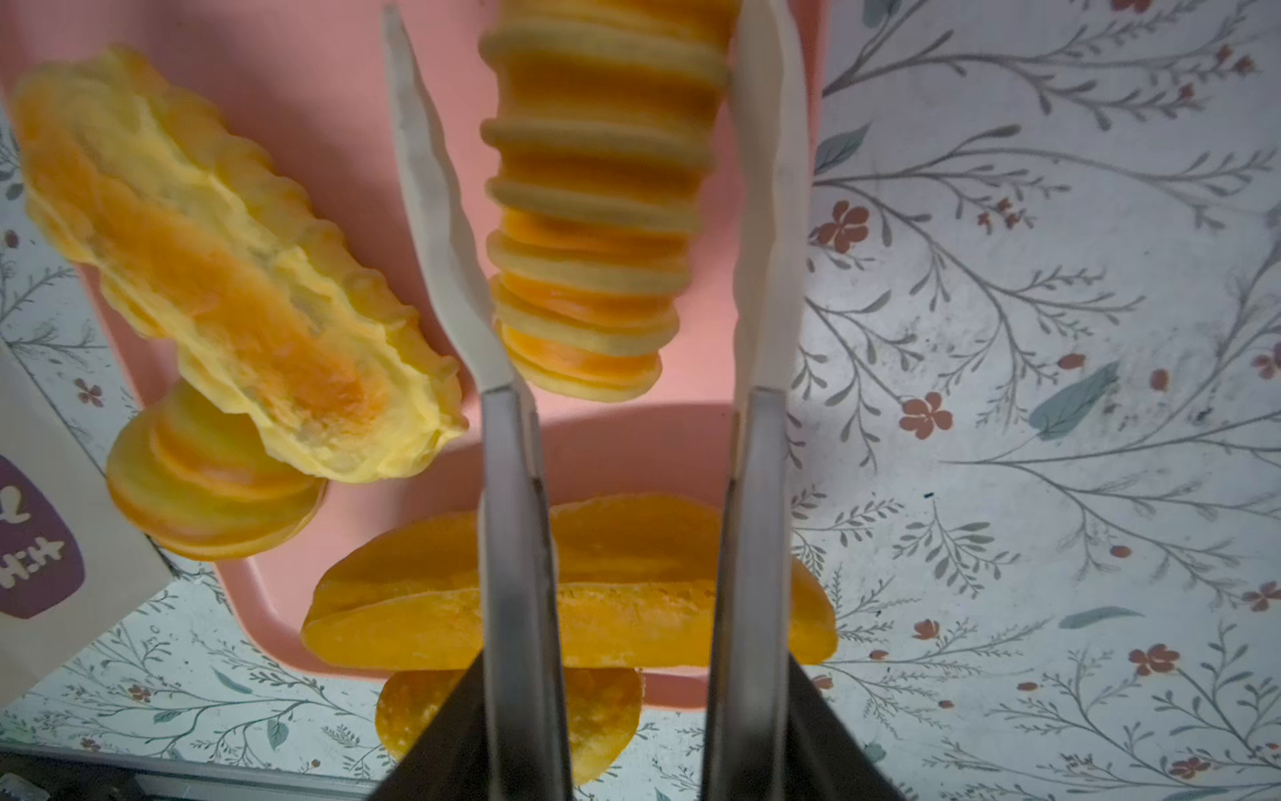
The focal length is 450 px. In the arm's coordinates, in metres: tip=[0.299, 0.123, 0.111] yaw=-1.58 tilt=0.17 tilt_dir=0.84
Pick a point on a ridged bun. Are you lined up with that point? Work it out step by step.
Ridged bun: at (589, 207)
Going straight down, the gripper lands at: (661, 436)
Error right in the image ≈ -0.018 m
Error up in the image ≈ 0.081 m
Image right, in the arm's axes = (cos(yaw), sin(yaw)) = (cos(-1.58), sin(-1.58)) = (-0.009, -1.000)
Image up, in the arm's axes = (-sin(yaw), cos(yaw)) = (1.000, -0.009)
Move = error right × image right + error up × image up = -0.018 × (-0.009, -1.000) + 0.081 × (1.000, -0.009) = (0.081, 0.017) m
New position = tip + move = (0.299, 0.123) + (0.081, 0.017) = (0.380, 0.140) m
Length of the move = √(0.081² + 0.017²) = 0.083 m
Lined up (within 0.02 m)? 0.083 ≥ 0.02, so no
